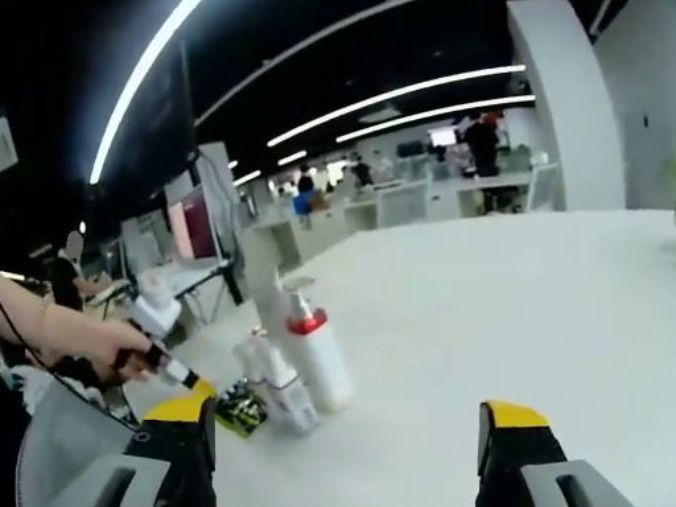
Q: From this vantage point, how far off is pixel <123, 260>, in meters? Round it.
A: 1.17
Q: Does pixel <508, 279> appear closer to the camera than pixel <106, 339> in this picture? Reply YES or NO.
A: NO.
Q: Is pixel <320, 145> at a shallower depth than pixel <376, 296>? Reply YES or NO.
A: NO.
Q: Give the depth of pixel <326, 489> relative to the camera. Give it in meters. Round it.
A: 0.19
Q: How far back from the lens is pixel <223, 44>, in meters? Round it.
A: 2.17
